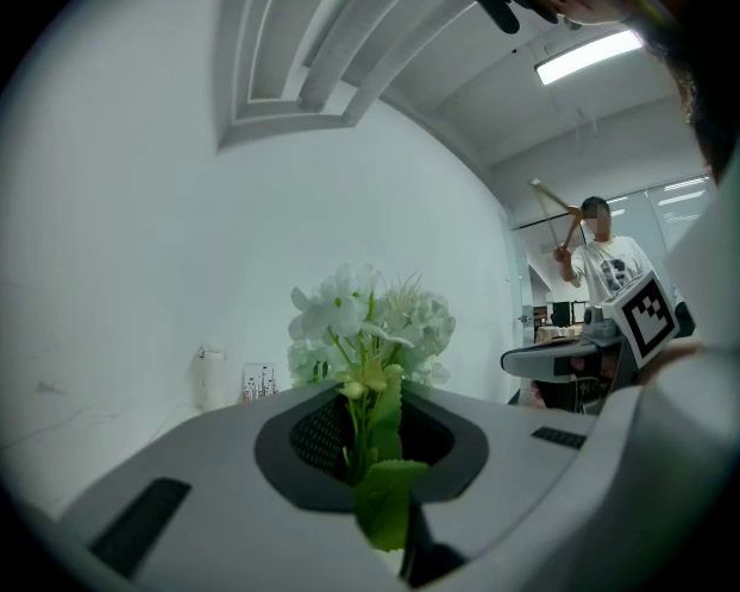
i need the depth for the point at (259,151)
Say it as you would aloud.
Forty-eight centimetres
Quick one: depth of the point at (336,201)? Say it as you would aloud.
Sixty-four centimetres
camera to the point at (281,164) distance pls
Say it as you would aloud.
Fifty-three centimetres
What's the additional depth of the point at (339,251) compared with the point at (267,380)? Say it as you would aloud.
Seventeen centimetres
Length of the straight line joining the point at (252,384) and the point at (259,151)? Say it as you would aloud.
Seventy-nine centimetres
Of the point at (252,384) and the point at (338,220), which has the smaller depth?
The point at (252,384)
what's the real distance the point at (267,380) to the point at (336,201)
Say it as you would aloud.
Sixty-seven centimetres
